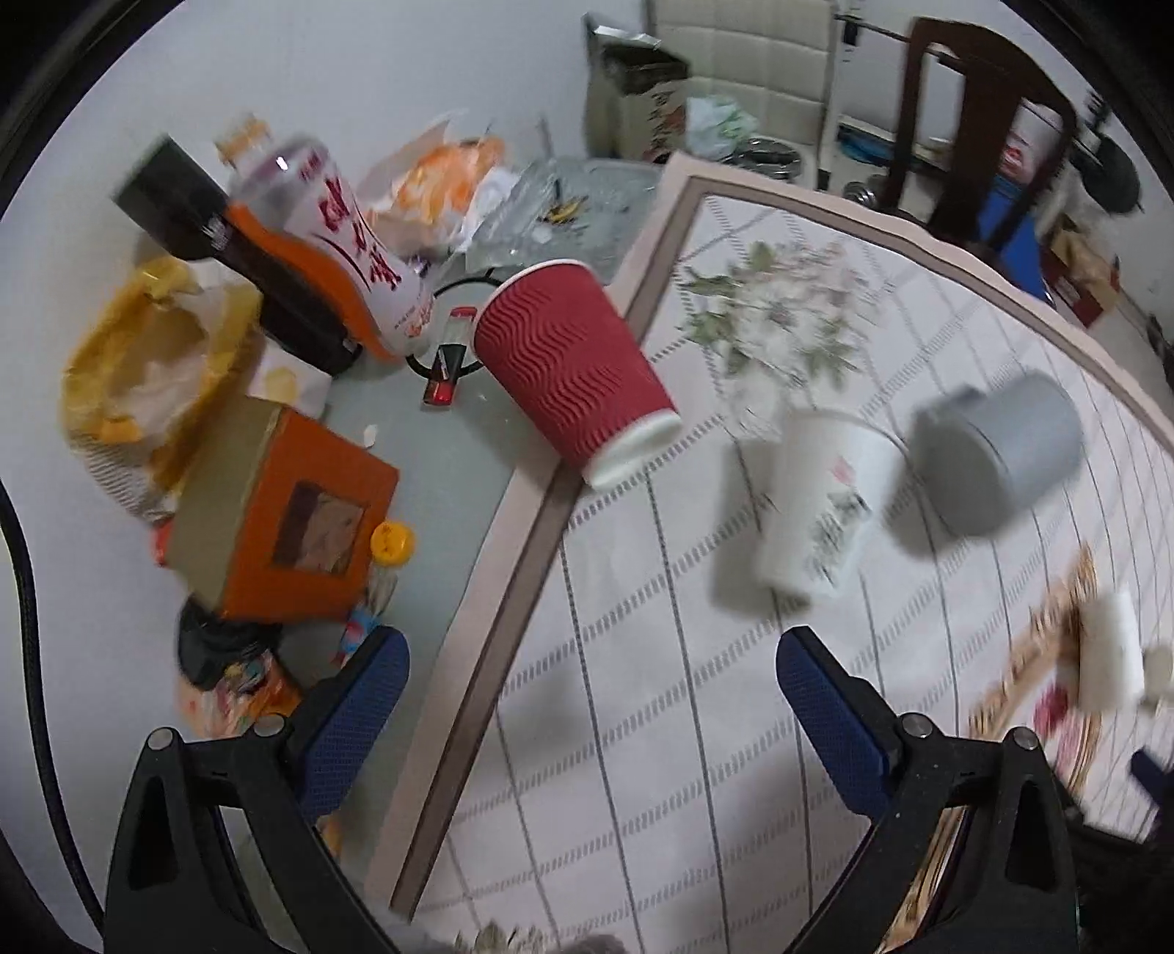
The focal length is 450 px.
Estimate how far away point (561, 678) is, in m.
0.258
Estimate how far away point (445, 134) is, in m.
0.326
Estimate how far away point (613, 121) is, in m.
0.642
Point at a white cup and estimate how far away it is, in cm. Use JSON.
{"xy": [837, 468], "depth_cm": 20.2}
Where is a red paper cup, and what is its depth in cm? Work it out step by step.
Pixel: (552, 336)
Opposite edges: (526, 413), (628, 330)
Size in the image = sqrt((628 - 526)^2 + (413 - 330)^2) = 132 px
Real size ≈ 7.4 cm
Depth = focal length * real size / size in the image = 450 * 7.4 / 132 = 25.2 cm
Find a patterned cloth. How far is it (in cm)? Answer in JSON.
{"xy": [650, 796], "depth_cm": 23.0}
